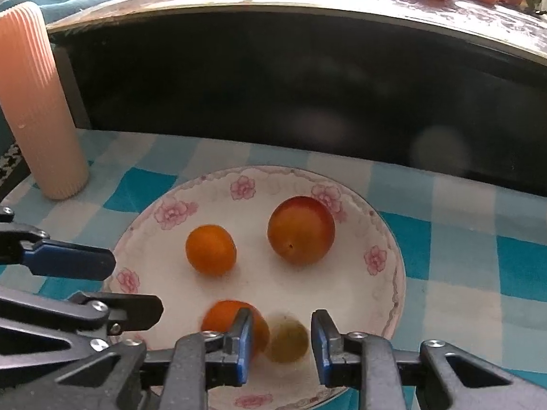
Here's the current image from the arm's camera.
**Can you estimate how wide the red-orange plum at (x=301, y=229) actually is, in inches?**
About 1.7 in.

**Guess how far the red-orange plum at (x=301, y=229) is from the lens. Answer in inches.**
Its depth is about 8.4 in.

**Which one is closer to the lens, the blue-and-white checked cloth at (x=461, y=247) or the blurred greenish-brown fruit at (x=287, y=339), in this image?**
Looks like the blurred greenish-brown fruit.

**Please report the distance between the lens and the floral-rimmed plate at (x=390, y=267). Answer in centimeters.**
The camera is 20.3 cm from the floral-rimmed plate at (x=390, y=267).

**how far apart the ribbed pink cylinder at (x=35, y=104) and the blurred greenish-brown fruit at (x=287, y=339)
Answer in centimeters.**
I'd say 26.1 cm.

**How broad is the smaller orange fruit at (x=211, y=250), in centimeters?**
I'd estimate 3.2 cm.

